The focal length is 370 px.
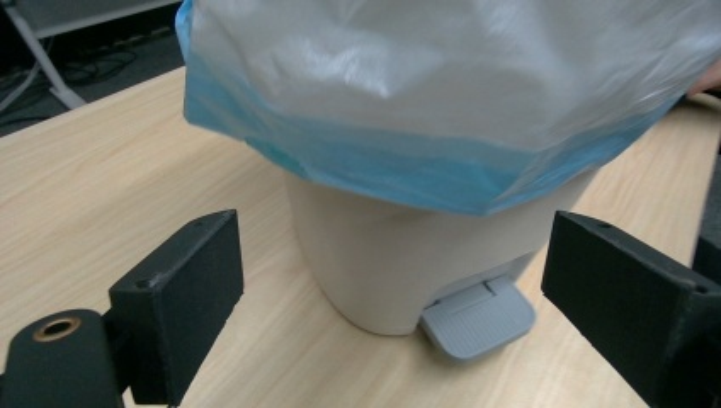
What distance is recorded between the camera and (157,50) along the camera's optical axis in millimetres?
1916

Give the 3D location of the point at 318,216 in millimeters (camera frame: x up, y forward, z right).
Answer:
(-6, 192, -22)

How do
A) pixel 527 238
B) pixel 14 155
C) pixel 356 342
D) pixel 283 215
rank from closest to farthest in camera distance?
1. pixel 527 238
2. pixel 356 342
3. pixel 283 215
4. pixel 14 155

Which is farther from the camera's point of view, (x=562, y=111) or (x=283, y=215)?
(x=283, y=215)

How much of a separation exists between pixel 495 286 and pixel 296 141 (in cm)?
19.2

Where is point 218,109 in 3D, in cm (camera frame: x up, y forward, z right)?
(2.9, 11.2, -4.3)

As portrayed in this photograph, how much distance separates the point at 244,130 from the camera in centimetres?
11.2

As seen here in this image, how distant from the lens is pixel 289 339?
0.25m

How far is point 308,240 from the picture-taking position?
0.24 meters

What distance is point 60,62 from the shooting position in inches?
70.93

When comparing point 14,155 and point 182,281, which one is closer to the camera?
point 182,281

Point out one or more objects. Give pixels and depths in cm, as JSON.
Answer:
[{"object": "thin translucent liner bag", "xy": [442, 77], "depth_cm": 8.9}]

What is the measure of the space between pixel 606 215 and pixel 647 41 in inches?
10.61

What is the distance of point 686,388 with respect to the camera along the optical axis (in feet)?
0.22

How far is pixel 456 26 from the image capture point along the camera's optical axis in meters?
0.09

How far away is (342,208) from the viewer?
168 mm

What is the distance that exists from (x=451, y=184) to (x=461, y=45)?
3.9 cm

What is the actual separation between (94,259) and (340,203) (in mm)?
238
